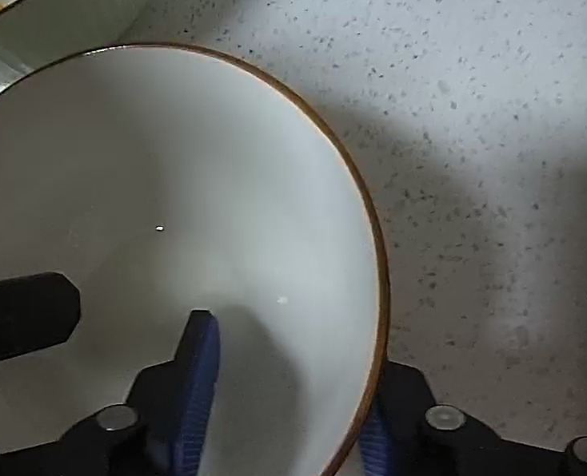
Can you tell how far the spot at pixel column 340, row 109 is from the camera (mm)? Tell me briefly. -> Somewhere near 161 mm.
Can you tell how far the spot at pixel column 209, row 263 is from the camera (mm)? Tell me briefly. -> Somewhere near 133 mm.
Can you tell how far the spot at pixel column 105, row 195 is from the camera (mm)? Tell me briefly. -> Somewhere near 135 mm.
